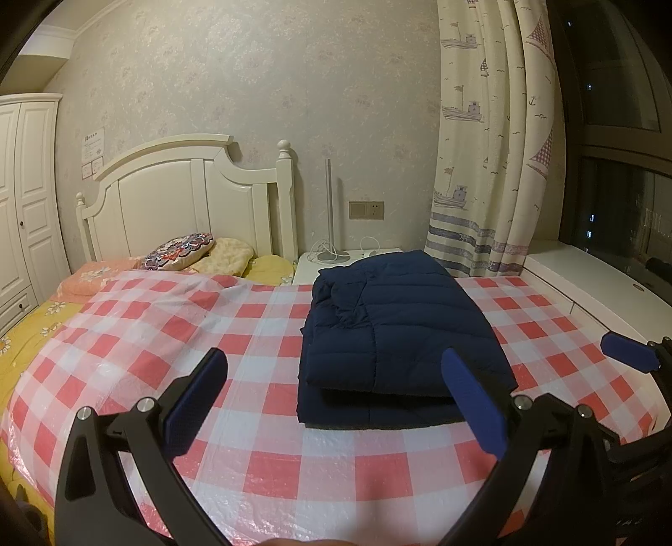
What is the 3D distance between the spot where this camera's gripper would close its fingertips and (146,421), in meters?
0.096

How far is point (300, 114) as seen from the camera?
3.493 ft

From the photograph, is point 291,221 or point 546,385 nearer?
point 546,385

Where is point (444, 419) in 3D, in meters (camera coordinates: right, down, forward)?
(0.130, 0.170, 0.254)

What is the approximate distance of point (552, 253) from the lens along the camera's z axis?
63.3 centimetres

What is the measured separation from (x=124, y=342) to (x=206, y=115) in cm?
121.6

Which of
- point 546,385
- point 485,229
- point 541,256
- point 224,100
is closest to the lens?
point 546,385

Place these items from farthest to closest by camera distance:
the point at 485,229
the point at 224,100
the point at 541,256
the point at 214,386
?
1. the point at 224,100
2. the point at 485,229
3. the point at 541,256
4. the point at 214,386

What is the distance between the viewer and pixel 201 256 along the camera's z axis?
1016mm

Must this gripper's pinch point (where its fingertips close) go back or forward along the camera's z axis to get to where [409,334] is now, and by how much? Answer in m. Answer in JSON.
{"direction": "forward", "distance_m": 0.135}

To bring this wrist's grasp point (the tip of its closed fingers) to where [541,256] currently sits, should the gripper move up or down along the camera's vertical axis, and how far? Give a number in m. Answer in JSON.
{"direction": "up", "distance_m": 0.096}

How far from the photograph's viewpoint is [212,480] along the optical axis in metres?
0.192

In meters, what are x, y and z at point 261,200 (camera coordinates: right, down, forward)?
(-0.353, -0.364, 1.178)

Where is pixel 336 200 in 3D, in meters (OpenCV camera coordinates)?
(0.007, -0.372, 1.239)

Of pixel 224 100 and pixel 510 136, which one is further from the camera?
pixel 224 100

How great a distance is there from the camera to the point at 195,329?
17.17 inches

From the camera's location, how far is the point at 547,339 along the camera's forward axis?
0.373 meters

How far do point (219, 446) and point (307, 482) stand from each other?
0.373 feet

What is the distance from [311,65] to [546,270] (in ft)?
4.253

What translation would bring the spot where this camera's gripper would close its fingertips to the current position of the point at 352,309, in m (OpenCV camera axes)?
(0.023, 0.009, 0.204)

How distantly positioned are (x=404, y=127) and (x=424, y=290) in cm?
107.5

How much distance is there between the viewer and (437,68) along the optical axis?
3.097 feet

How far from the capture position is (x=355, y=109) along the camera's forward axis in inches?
41.80

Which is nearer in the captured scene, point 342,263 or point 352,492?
point 352,492

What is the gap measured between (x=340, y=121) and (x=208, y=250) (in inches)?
33.84

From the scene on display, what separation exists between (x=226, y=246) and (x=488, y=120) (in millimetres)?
1211

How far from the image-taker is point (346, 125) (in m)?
1.095
